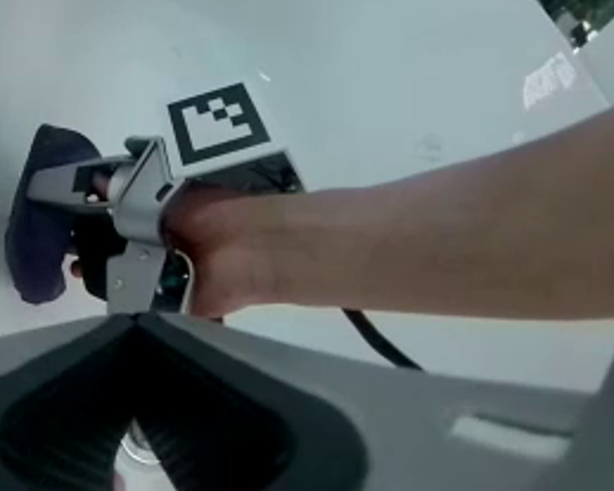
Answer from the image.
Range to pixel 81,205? About 198 millimetres.
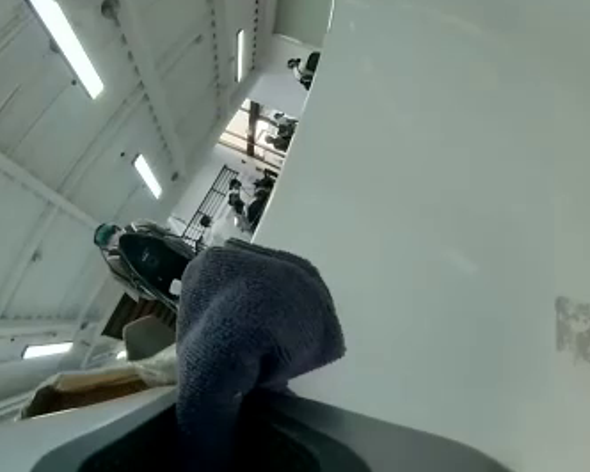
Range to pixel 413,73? About 255 millimetres.
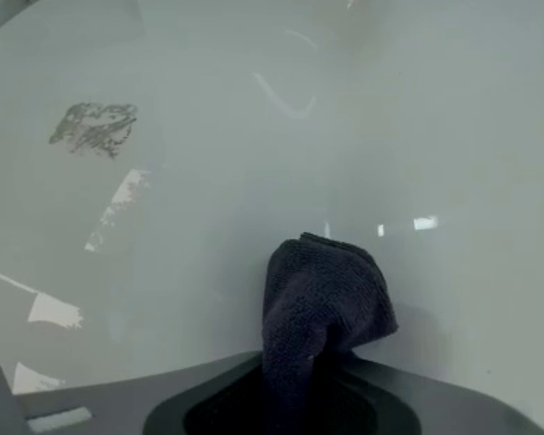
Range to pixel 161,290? About 106 millimetres.
